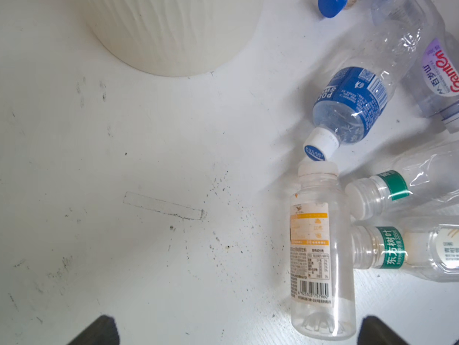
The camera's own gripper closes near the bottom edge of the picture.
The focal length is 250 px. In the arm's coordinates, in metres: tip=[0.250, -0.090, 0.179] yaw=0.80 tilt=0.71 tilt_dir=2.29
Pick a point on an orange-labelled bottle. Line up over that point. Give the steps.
Orange-labelled bottle: at (317, 253)
Going straight down, the gripper lands at: (224, 283)
Gap right in the picture ≈ 0.080 m
Gap up in the picture ≈ 0.027 m
Picture right, in the arm's axes = (cos(yaw), sin(yaw)) = (cos(0.80), sin(0.80)) = (0.697, 0.717)
Picture up, in the arm's axes = (-sin(yaw), cos(yaw)) = (-0.717, 0.697)
Move = gap right · picture right + gap up · picture up = 0.080 · (0.697, 0.717) + 0.027 · (-0.717, 0.697) = (0.036, 0.076) m
Target = tip + move = (0.250, -0.090) + (0.036, 0.076) = (0.286, -0.014) m
Distance to move = √(0.036² + 0.076²) = 0.084 m
Lined up to begin with (within 0.02 m)? 0.084 ≥ 0.02, so no
